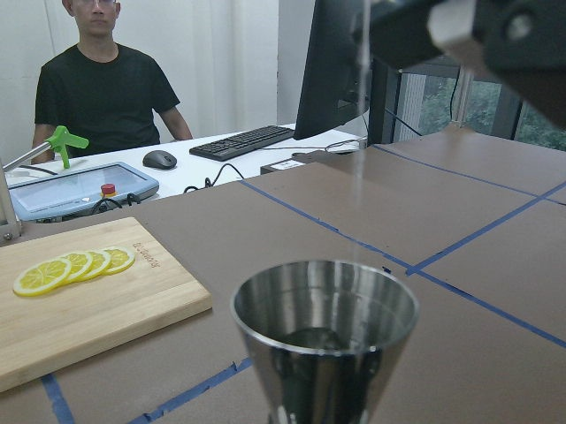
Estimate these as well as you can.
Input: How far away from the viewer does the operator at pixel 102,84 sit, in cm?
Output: Approximately 160.2 cm.
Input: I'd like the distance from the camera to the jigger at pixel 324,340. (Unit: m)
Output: That's 0.146 m.
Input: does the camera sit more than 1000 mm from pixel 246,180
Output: No.
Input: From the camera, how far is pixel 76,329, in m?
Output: The depth is 0.377 m.
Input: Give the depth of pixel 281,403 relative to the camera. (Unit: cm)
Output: About 11.5 cm from the camera.
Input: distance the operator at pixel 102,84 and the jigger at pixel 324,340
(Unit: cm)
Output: About 171.7 cm, straight-line.
